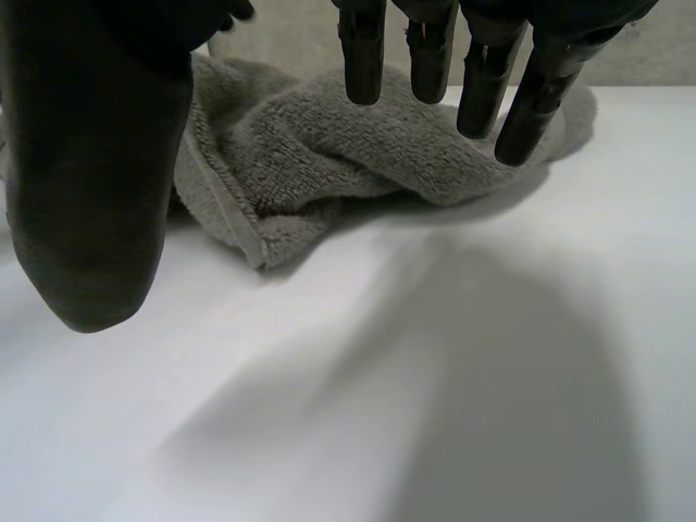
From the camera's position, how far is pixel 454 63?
70.4 cm

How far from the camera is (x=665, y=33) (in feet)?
1.833

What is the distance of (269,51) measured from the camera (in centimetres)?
86.9

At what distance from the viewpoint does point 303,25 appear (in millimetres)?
805

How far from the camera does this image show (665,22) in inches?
21.82

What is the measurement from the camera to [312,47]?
81.8cm

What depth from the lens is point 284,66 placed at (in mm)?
868

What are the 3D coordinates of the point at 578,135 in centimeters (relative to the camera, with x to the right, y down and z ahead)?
(23.3, -12.2, 42.3)

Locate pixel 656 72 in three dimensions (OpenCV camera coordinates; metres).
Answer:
(0.427, -0.254, 0.581)

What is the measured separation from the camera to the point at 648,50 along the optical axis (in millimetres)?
575

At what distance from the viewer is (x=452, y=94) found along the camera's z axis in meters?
0.665
